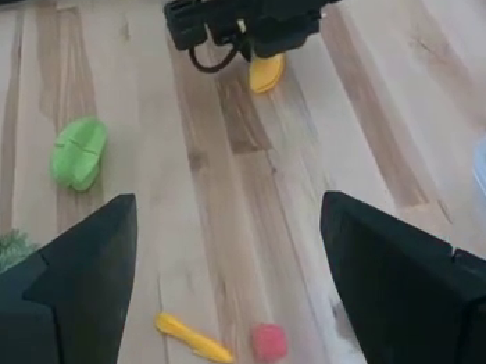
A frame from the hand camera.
**In the approach direction, what's the distance between the fingertips and the yellow banana at (206, 346)? Answer in cm. A rough figure will do.**
Something like 17 centimetres.

**How far above or below the gripper's pointing line is the yellow banana at (206, 346) in the wrist camera image? Answer in cm. A rough figure will do.**
Just 22 centimetres down.

